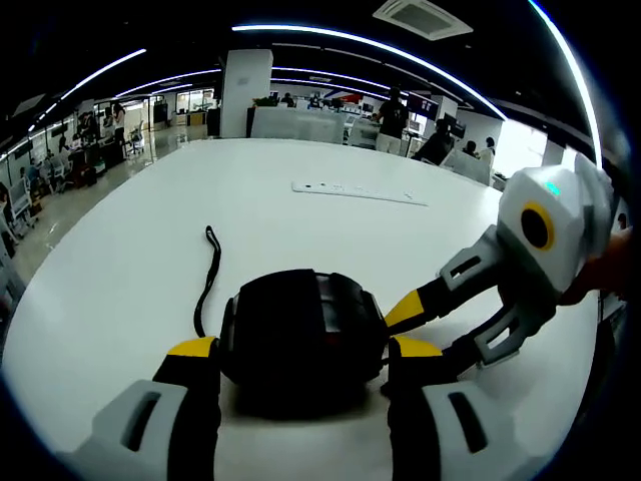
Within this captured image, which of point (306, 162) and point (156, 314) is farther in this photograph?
point (306, 162)

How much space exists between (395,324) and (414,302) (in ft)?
0.069

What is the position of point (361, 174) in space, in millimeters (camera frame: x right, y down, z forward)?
(119, -177, 520)

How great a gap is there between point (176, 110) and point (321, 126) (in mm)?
5940

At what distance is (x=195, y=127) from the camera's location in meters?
4.248

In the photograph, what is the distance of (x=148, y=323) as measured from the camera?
13.0cm

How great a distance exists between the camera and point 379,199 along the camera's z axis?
40.2cm

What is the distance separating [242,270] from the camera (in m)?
0.202

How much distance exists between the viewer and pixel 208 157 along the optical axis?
527 mm

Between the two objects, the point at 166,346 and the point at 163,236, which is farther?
the point at 163,236

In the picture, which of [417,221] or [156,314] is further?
[417,221]

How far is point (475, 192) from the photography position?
28.02 inches

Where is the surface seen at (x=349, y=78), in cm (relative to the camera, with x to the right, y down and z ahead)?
(95.5, -461.1, 457.6)

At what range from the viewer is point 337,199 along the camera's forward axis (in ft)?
1.205

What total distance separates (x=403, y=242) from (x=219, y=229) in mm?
249

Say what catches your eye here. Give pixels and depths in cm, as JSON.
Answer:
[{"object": "case", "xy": [300, 332], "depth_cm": 7.3}]

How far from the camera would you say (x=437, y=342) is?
0.509 feet

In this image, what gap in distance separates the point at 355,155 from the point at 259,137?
45.7 centimetres
